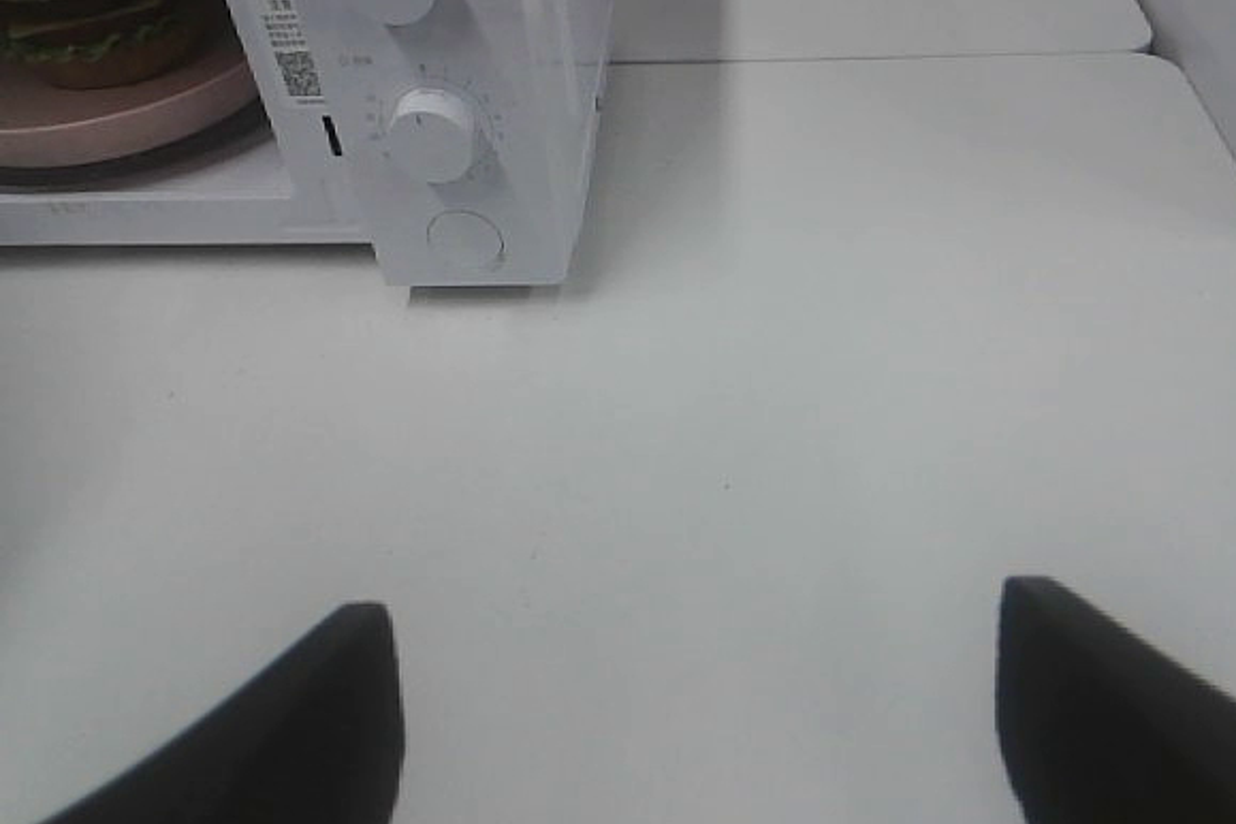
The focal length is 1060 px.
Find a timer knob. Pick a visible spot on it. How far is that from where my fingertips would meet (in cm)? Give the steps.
Where the fingertips would meet: pixel (685, 662), depth: about 12.0 cm
Timer knob: pixel (434, 129), depth: about 44.6 cm
Ahead = object depth - fingertip depth = 44.6 - 12.0 = 32.6 cm
Right of the fingertips: about -10.4 cm
Down from the fingertips: about -13.8 cm
Straight-line distance = sqrt(ahead^2 + right^2 + down^2) = sqrt(32.6^2 + (-10.4)^2 + (-13.8)^2) = 36.9 cm
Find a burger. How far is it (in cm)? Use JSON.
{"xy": [101, 11], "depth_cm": 55.0}
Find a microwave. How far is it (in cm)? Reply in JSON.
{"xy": [387, 90], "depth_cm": 45.0}
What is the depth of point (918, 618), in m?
0.405
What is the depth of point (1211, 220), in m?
0.566
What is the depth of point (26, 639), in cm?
41.4
